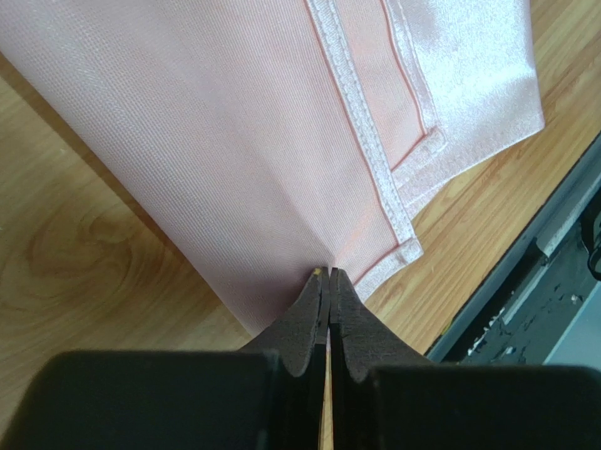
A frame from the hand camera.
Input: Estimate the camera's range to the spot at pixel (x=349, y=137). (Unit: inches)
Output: Roughly 5.5 inches.
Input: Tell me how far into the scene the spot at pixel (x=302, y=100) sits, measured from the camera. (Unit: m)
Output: Roughly 0.127 metres.
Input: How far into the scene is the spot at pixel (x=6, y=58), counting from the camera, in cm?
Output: Roughly 8.6 centimetres.
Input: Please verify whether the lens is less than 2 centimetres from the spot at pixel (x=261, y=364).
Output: No.
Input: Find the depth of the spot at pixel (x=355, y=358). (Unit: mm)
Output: Roughly 74 millimetres.
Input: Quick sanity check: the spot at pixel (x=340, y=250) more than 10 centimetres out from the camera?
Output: Yes.
